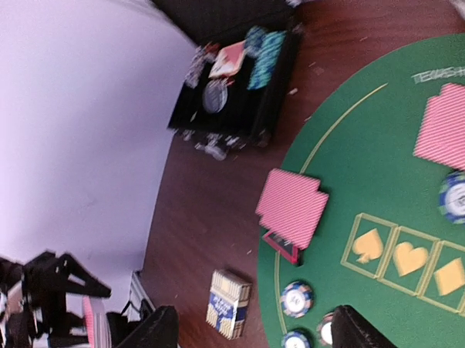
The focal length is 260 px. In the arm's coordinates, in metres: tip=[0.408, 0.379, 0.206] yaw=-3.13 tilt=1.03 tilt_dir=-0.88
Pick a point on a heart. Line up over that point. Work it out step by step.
Heart: pixel (410, 259)
Spot straight below the gripper: (394, 279)
Gap right in the picture ≈ 0.017 m
Gap up in the picture ≈ 0.017 m
Picture right, in the arm's axes = (cos(yaw), sin(yaw)) = (cos(-3.13), sin(-3.13)) = (-1.000, -0.012)
Picture up, in the arm's axes = (-sin(yaw), cos(yaw)) = (0.012, -1.000)
Move = gap right × picture right + gap up × picture up = 0.017 × (-1.000, -0.012) + 0.017 × (0.012, -1.000) = (-0.017, -0.017) m
New position = tip + move = (0.408, 0.379) + (-0.017, -0.017) = (0.391, 0.362) m
Length of the move = √((-0.017)² + (-0.017)²) = 0.024 m
Lined up already (within 0.02 m)? 0.024 ≥ 0.02, so no
